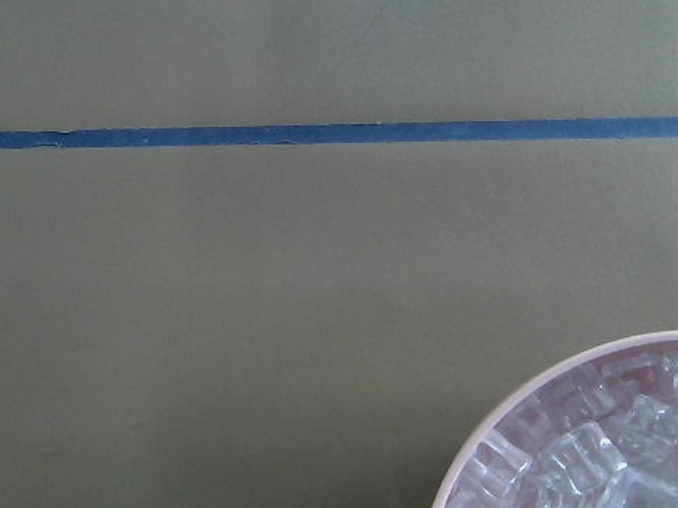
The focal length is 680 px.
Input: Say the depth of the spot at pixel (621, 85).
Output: About 0.348 m
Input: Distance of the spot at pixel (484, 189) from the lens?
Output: About 0.350 m
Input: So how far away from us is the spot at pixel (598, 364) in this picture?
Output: About 0.258 m
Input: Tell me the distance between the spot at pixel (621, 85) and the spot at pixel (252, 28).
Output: About 0.196 m
